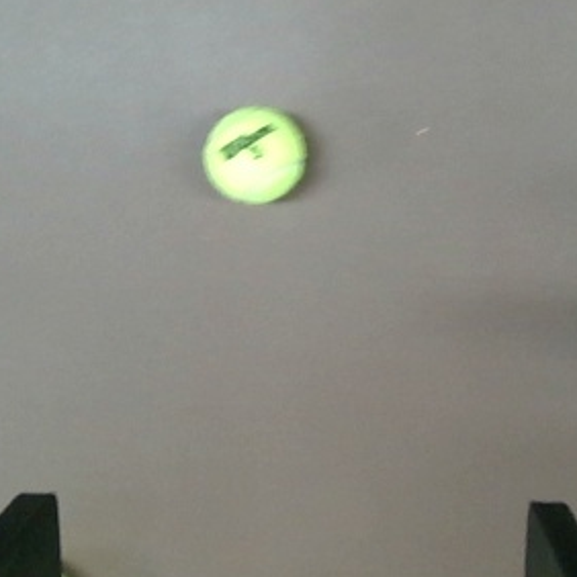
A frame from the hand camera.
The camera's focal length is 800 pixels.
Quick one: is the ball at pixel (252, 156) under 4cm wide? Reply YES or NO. NO.
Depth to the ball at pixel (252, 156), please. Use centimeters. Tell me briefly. Around 54cm.
